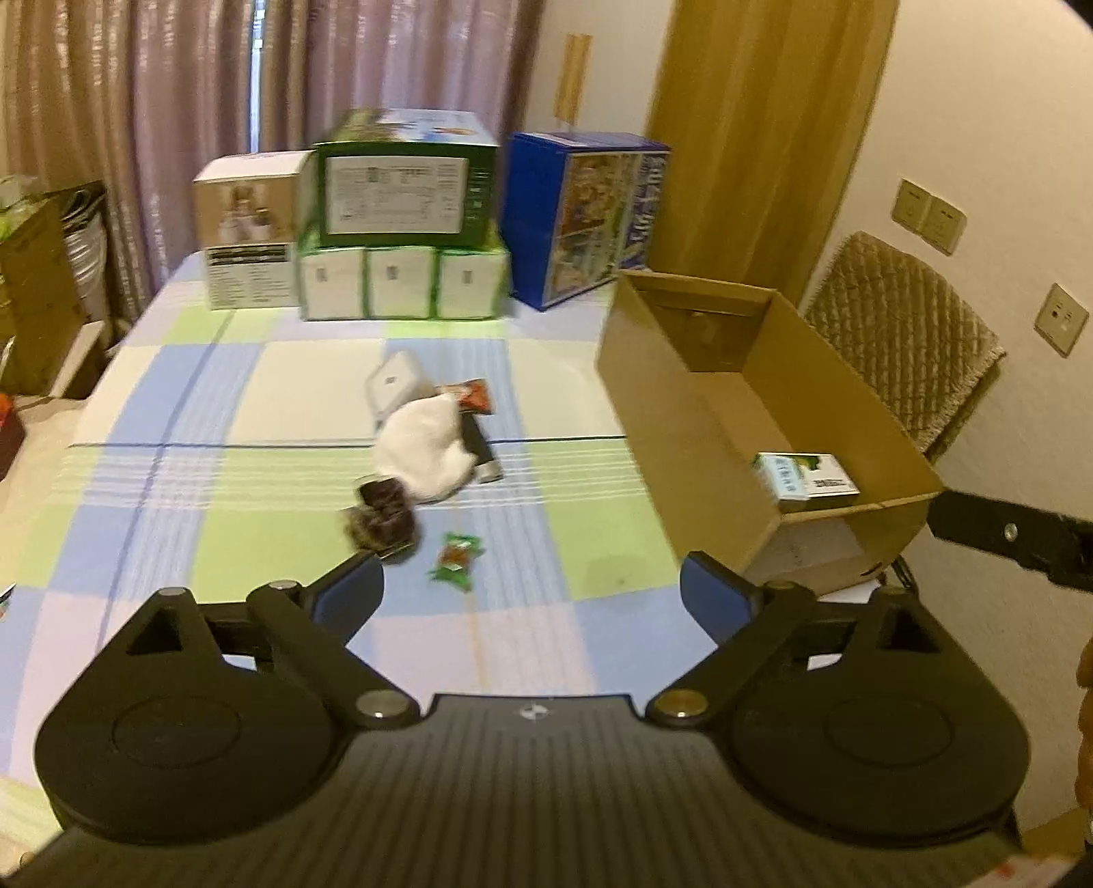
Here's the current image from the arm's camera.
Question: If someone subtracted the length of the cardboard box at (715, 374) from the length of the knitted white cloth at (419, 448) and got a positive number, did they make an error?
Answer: Yes

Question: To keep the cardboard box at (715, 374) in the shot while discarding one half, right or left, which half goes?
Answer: Left

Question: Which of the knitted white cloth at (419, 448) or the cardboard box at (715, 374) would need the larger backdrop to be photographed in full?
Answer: The cardboard box

